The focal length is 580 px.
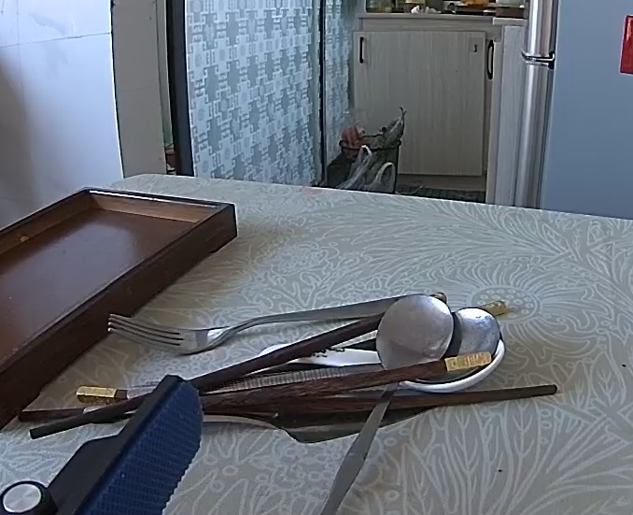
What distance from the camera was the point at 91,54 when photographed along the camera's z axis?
850 millimetres

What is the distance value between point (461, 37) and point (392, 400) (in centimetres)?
209.8

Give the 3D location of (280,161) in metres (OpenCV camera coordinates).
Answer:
(-0.110, -0.283, 1.692)

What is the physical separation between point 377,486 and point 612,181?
851mm

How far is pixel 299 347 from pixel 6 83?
0.945m

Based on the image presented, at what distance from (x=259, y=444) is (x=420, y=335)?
0.318ft

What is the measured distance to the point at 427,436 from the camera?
254mm

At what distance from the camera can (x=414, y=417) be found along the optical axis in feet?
0.875

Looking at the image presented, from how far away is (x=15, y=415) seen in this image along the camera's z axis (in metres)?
0.272

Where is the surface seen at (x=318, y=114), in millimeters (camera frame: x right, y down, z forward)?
(1, -496, 1963)

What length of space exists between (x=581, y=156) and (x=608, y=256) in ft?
1.824

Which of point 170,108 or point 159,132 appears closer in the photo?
point 159,132

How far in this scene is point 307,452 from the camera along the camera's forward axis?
0.820 ft

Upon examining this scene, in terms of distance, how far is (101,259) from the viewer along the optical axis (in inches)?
17.03

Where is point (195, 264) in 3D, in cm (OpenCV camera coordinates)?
(-9.4, 0.6, 43.8)

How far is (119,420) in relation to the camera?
0.271m

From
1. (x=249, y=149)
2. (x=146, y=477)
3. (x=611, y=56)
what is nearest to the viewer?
(x=146, y=477)

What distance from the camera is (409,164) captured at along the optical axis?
2.353 metres

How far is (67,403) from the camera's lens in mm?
284

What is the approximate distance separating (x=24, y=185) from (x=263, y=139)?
0.716 metres

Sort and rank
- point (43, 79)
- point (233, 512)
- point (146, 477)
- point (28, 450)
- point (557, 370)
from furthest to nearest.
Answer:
point (43, 79) → point (557, 370) → point (28, 450) → point (233, 512) → point (146, 477)

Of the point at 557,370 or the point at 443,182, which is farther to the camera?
the point at 443,182

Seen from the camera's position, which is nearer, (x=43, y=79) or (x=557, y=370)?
(x=557, y=370)
